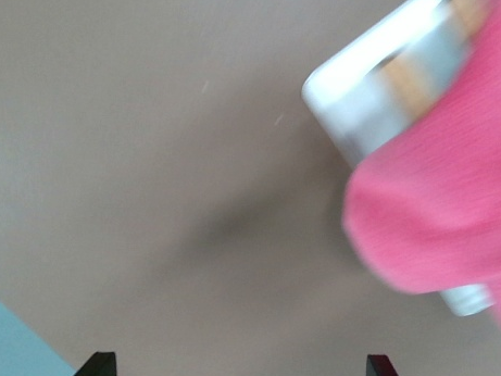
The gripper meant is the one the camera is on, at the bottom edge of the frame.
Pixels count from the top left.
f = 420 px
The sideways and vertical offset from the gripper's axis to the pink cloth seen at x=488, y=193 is 13.8 centimetres to the right and 6.1 centimetres up.
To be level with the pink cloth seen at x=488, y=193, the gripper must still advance 8.7 centimetres.
